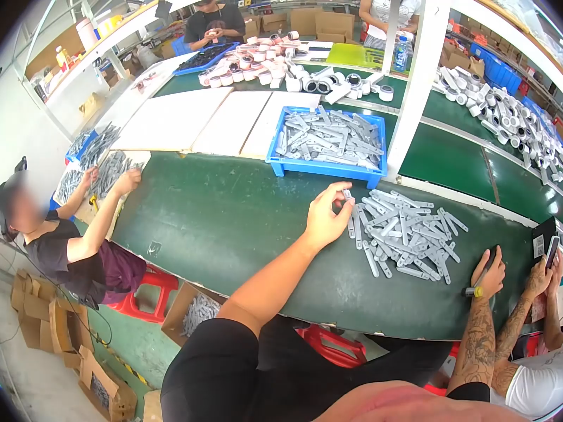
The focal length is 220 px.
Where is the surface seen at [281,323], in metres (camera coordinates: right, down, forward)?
(-0.003, 0.324, 0.566)

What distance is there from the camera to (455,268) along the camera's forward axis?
41.6 cm

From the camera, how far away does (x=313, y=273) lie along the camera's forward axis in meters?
0.482

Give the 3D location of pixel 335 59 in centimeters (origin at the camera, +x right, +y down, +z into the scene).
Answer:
(29.2, -85.4, 96.2)

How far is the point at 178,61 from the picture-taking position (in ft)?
3.937

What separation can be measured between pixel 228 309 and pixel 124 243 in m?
0.510

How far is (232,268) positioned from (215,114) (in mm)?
619

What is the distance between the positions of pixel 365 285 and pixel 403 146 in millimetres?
335

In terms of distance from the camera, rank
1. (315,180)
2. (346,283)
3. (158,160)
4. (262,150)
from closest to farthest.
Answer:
1. (346,283)
2. (315,180)
3. (262,150)
4. (158,160)

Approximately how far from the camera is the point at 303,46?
0.964 m

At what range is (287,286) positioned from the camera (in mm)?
427

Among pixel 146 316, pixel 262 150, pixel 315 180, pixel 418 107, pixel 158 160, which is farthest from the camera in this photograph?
pixel 146 316

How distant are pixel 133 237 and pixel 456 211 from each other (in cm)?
103.3

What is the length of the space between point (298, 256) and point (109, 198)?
2.128ft

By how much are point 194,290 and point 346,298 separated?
3.232ft

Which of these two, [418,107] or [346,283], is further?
[346,283]

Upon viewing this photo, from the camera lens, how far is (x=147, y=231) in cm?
61.8

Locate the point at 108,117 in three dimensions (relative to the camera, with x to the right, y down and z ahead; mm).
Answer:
(-1222, -672, 1043)

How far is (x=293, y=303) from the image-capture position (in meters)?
0.460

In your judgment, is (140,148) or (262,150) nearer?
(262,150)

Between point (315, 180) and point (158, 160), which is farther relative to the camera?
point (158, 160)

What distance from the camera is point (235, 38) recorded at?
1.326 m

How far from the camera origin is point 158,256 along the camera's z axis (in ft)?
1.871
